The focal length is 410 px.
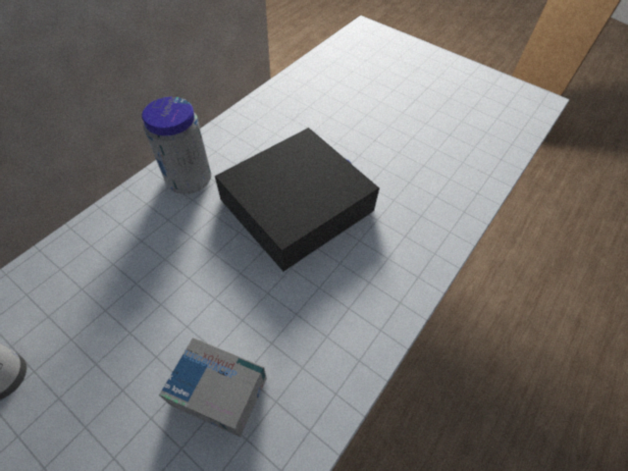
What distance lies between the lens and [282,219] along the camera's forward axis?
0.57m

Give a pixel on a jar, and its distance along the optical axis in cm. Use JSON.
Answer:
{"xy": [177, 144], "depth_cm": 57.9}

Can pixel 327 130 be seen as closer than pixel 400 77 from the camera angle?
Yes

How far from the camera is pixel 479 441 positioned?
3.459ft

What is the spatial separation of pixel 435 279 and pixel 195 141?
0.41 meters

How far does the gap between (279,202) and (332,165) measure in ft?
0.36

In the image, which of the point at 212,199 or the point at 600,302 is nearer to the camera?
the point at 212,199

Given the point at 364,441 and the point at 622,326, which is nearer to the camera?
the point at 364,441

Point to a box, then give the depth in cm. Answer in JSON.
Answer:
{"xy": [296, 196], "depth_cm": 59.9}

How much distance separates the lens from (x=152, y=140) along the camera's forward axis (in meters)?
0.58

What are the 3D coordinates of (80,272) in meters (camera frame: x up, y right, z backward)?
(-0.053, -0.333, -0.582)

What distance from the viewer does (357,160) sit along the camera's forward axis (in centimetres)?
72.7

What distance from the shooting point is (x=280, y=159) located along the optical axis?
64.2 centimetres

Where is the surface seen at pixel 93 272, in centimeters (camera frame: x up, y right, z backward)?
(-5.3, -31.5, -58.3)

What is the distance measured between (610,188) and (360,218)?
1.43 meters

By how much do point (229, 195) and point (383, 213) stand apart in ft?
0.81

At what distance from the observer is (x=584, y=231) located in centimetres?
145.6

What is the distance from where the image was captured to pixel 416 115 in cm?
80.4

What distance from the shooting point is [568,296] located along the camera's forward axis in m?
1.30
